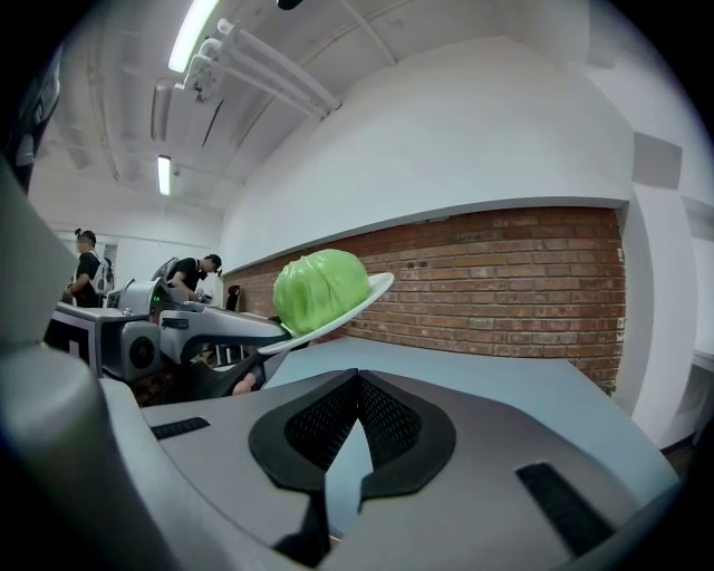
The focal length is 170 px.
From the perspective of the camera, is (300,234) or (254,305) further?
(254,305)

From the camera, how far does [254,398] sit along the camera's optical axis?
63 mm

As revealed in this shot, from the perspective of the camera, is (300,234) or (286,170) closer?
(300,234)

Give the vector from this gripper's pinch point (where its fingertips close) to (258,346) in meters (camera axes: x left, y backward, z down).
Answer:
(0.072, -0.011, -0.005)

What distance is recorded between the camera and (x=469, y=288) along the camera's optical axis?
26.92 inches

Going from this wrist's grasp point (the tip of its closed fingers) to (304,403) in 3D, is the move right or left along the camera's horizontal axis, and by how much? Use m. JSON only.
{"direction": "left", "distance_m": 0.017}

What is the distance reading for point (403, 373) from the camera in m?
0.552

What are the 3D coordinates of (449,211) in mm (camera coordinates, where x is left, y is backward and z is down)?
(-409, -666, -337)

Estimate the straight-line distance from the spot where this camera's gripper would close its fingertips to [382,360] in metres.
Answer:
0.630

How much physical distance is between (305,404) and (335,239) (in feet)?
3.701

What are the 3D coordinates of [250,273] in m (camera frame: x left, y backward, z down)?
(1.568, -2.204, -0.180)

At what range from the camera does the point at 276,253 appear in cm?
150.8

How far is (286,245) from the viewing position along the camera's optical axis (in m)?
1.370

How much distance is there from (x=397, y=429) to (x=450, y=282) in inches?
31.38

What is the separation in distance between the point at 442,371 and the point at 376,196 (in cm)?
88.1

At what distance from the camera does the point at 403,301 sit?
876mm

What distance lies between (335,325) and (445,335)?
2.577 ft

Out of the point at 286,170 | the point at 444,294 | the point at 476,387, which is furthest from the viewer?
the point at 286,170

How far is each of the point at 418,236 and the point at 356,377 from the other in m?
0.867

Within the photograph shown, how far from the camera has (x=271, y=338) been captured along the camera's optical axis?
0.120 metres

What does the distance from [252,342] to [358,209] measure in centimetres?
94.4

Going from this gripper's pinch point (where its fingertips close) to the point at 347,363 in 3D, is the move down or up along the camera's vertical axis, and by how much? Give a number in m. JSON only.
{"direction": "down", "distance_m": 0.261}

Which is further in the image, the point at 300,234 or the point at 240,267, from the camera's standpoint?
the point at 240,267

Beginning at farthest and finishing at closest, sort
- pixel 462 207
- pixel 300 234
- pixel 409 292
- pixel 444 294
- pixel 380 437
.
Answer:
pixel 300 234 > pixel 409 292 > pixel 444 294 > pixel 462 207 > pixel 380 437

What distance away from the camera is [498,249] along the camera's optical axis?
0.609 m

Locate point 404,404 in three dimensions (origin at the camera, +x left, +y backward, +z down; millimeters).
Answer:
(-21, -65, 53)

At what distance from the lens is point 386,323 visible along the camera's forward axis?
0.926 m
